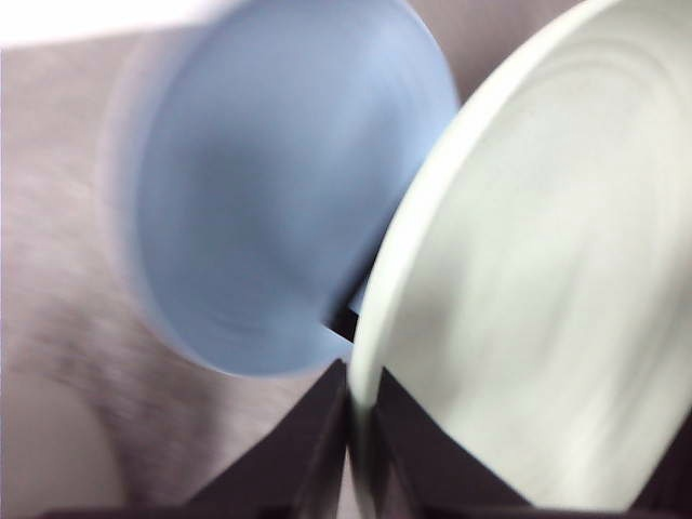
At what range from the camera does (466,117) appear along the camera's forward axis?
0.098m

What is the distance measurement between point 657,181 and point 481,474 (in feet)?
0.453

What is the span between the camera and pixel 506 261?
0.146 meters

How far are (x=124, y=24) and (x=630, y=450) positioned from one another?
65.0cm

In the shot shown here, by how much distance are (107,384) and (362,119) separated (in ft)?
0.997

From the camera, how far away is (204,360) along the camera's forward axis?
0.786ft

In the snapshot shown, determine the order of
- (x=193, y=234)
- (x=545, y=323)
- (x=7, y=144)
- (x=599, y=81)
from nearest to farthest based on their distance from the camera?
1. (x=599, y=81)
2. (x=545, y=323)
3. (x=193, y=234)
4. (x=7, y=144)

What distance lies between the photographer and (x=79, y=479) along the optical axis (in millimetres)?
332

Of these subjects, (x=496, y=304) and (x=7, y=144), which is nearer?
(x=496, y=304)

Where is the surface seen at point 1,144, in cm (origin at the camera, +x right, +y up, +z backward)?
(-42.9, 13.8, -59.3)

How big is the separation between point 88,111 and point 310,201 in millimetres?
416

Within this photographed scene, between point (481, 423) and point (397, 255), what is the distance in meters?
0.089

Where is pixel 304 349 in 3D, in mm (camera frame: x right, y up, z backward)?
(-30, -54, -289)

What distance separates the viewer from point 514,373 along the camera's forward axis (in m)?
0.162

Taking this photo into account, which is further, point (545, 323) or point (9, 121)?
point (9, 121)

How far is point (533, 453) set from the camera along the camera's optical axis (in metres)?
0.172

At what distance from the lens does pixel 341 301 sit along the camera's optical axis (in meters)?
0.269

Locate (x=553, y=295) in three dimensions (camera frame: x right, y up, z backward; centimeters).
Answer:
(6.5, -1.2, -16.2)

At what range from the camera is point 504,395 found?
0.531 ft

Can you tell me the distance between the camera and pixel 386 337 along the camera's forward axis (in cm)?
9.8

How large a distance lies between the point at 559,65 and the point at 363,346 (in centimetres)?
8.8

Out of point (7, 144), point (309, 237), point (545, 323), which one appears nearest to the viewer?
point (545, 323)

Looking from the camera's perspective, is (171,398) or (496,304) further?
(171,398)
